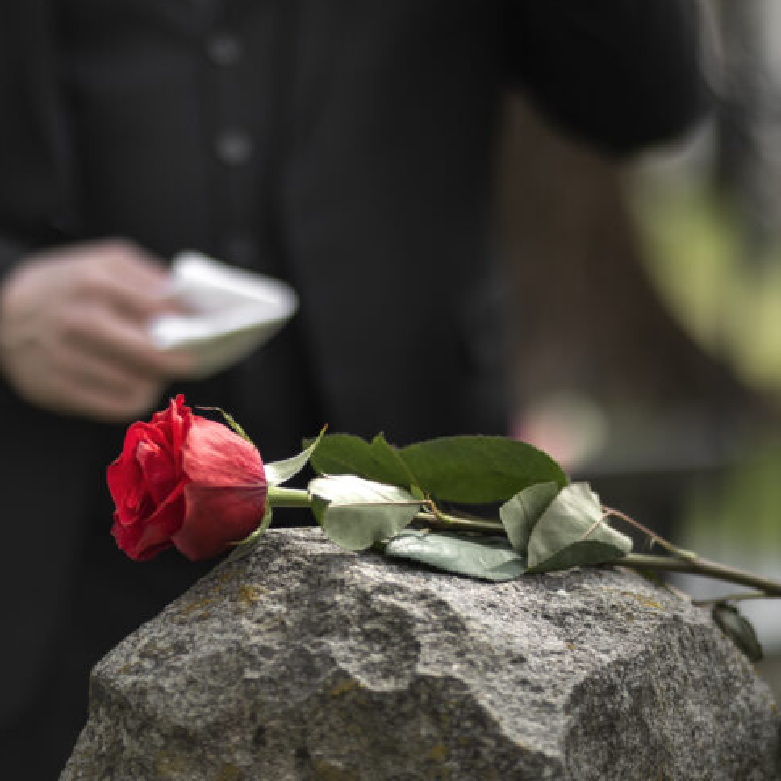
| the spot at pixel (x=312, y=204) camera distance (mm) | 1158 |
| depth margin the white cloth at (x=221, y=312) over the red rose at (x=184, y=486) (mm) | 309 |
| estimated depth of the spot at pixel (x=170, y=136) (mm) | 1141 |
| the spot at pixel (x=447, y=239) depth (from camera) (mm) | 1205 |
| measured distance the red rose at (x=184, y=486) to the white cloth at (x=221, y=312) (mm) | 317 |
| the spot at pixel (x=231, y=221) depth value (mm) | 1162 |
